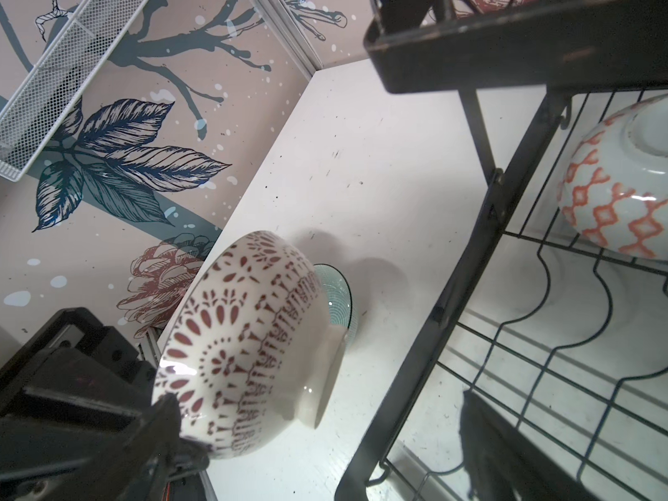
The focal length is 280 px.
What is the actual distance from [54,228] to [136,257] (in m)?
0.143

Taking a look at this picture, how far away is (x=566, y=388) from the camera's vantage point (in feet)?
0.695

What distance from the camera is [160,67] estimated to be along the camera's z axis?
20.92 inches

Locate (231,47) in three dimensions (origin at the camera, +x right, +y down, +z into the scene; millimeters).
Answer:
(-227, -415, 602)

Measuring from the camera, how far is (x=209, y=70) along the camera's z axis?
58.8cm

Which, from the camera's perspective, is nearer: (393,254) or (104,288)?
(393,254)

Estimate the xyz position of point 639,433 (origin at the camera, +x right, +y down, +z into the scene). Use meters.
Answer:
(0.187, 0.104, 0.183)

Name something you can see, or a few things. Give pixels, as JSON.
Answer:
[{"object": "teal bowl", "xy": [338, 299]}]

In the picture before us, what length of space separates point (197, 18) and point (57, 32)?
9.30 inches

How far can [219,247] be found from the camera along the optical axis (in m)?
0.618

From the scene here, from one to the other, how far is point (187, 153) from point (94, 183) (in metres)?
0.182

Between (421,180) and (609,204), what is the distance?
7.81 inches

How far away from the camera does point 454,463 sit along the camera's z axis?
23.9cm

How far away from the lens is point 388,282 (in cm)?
34.5

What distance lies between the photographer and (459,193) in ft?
1.115

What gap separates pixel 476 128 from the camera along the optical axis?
173 millimetres

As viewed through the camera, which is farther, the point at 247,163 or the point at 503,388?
the point at 247,163

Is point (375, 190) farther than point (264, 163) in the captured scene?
No
